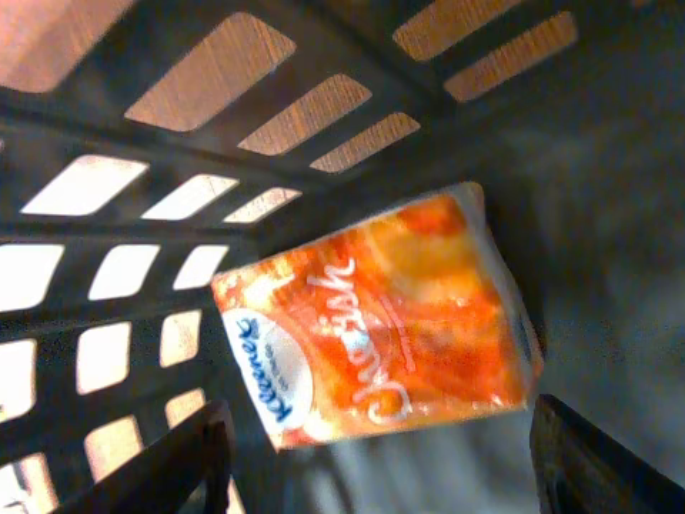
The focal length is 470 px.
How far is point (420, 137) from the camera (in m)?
0.112
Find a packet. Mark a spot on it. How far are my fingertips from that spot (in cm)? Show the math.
Where the fingertips would meet: at (379, 422), depth ≈ 9.5 cm
Packet: at (381, 337), depth ≈ 10.8 cm
Ahead = object depth − fingertip depth = 10.8 − 9.5 = 1.3 cm
Right of the fingertips ≈ 0.0 cm
Down from the fingertips ≈ -1.5 cm
Straight-line distance = √(ahead² + right² + down²) = √(1.3² + 0.0² + (-1.5)²) = 2.0 cm
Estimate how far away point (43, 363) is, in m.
0.109
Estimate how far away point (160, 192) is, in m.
0.094
